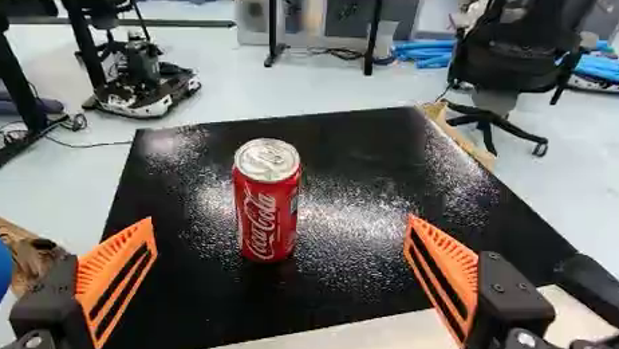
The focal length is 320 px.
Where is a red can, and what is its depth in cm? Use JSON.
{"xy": [267, 204], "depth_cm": 25.6}
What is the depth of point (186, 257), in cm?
31.2
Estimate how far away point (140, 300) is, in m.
0.277
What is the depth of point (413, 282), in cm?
28.9
